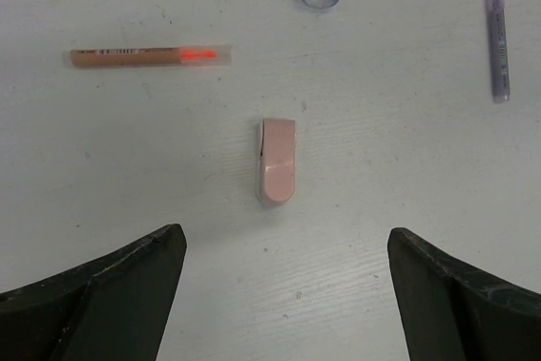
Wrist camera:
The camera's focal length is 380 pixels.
The side-to-side move that centers the gripper on the orange marker at (200, 55) is 70 millimeters left.
From the end effector fingertips to the pink eraser block at (277, 164) it is 118 millimeters.
Seen from the camera, the orange marker at (200, 55) lies at a depth of 285 millimeters.
